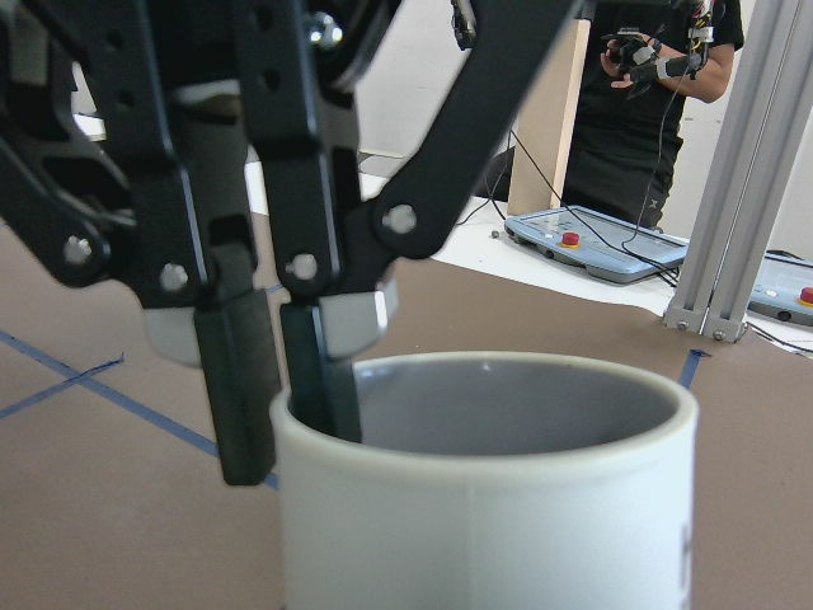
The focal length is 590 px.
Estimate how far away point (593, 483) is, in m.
0.09
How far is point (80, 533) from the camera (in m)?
0.32
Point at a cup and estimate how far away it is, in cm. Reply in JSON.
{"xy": [515, 482], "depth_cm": 8.7}
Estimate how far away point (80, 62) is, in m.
0.11
